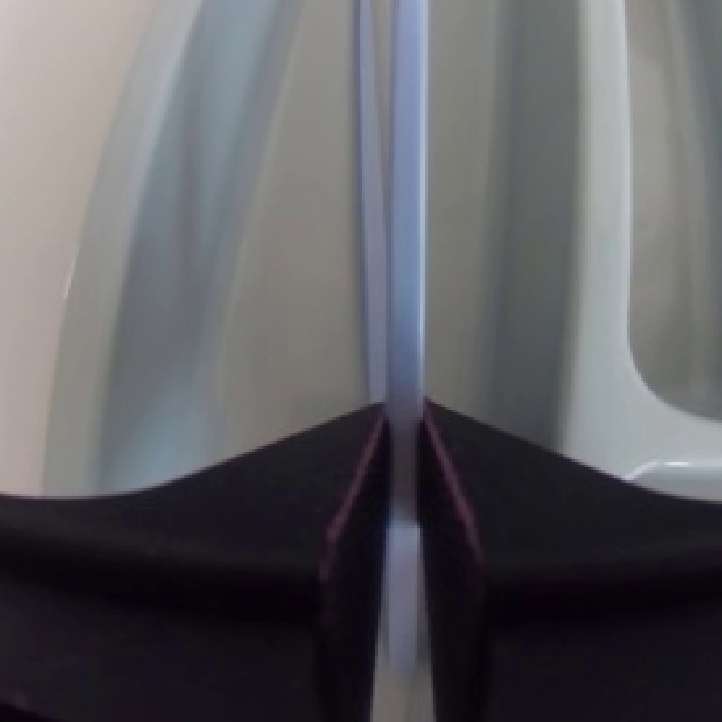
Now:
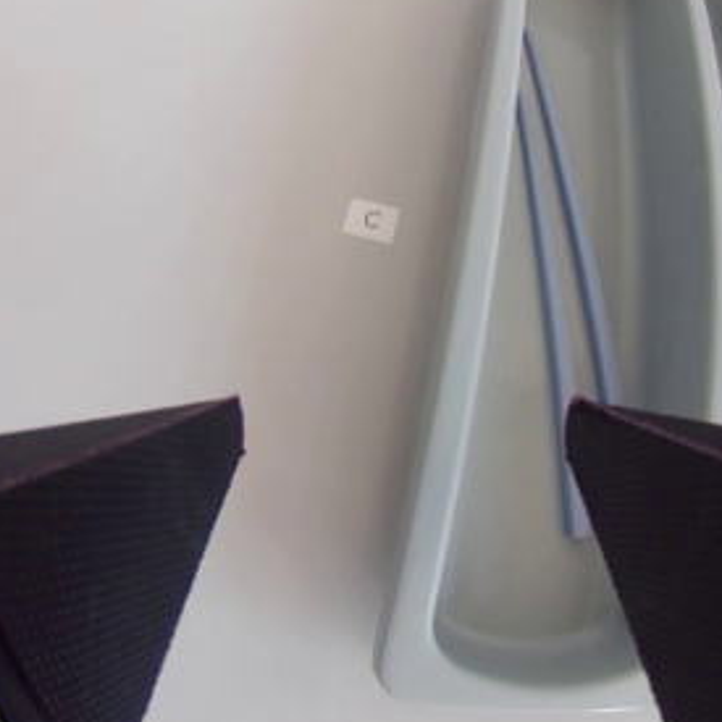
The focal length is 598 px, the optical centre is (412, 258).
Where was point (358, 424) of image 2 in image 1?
hidden
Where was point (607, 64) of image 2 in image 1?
out of view
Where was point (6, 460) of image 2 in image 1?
on the gripper
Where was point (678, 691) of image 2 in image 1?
on the gripper
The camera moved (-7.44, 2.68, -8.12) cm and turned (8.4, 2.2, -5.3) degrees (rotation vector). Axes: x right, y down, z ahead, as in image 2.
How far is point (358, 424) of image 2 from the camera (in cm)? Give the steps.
In image 1: hidden, so can't triangulate
Depth by eye ≈ 18.5 cm
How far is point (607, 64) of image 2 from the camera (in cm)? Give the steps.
In image 1: out of view, so can't triangulate
Depth by eye ≈ 27.5 cm
